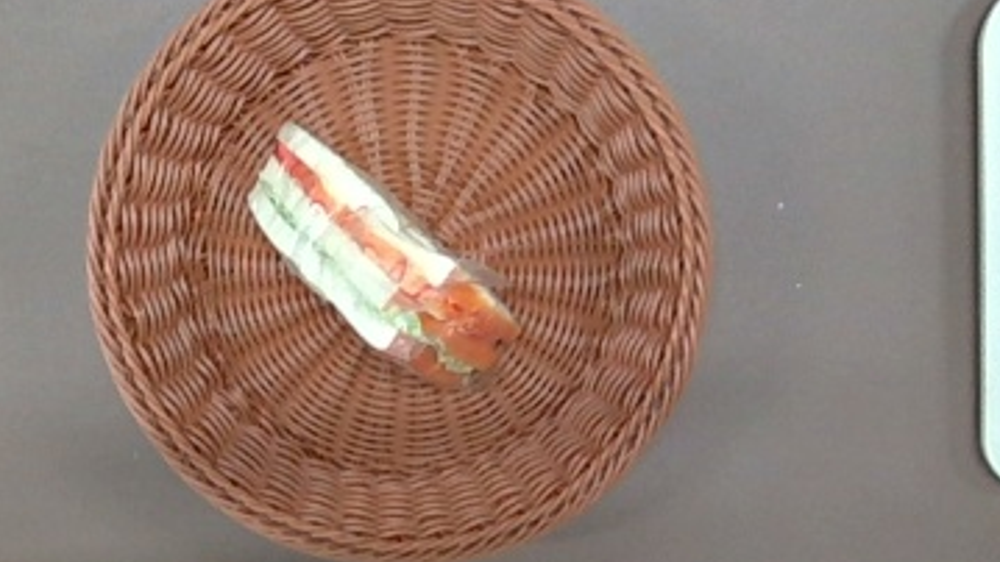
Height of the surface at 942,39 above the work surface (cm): 0.0
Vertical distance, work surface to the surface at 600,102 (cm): 3.3
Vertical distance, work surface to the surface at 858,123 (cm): 0.0
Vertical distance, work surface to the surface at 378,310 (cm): 12.2
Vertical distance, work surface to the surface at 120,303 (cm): 5.2
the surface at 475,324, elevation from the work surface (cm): 10.6
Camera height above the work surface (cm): 56.9
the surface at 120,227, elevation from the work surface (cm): 4.9
